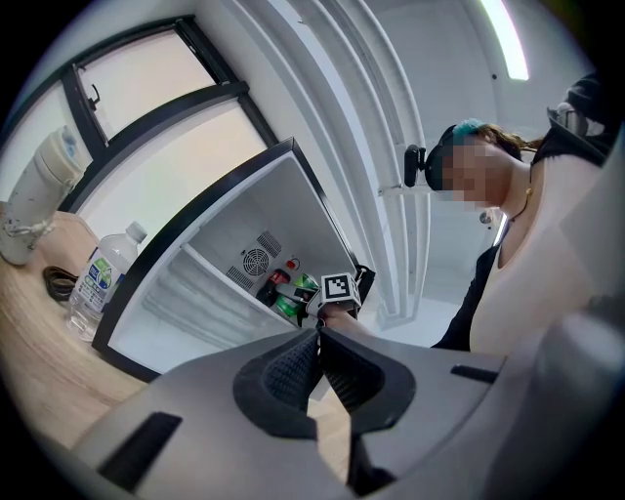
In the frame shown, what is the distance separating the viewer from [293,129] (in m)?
0.748

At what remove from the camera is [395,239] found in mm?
1264

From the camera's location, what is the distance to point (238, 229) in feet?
1.243

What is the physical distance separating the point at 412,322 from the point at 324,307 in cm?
287.8

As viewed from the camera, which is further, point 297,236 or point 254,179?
point 297,236

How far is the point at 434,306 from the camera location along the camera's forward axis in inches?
87.36

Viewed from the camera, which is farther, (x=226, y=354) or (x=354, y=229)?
(x=354, y=229)

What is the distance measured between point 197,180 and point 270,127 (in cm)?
60.8

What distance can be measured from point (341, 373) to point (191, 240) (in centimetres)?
38.8

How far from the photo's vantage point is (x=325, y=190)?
101.9 centimetres

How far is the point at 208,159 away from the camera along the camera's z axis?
621mm

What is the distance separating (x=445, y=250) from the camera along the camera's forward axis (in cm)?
224.9

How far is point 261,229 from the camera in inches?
16.83

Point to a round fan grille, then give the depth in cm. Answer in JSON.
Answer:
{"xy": [256, 262], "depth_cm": 41.4}

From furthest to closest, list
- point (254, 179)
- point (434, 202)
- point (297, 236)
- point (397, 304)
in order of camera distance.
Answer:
point (397, 304)
point (434, 202)
point (297, 236)
point (254, 179)

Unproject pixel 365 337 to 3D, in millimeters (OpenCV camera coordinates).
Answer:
(33, 55, 84)

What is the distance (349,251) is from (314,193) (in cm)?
18.9

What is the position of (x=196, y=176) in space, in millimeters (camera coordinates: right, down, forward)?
(-605, -391, 591)
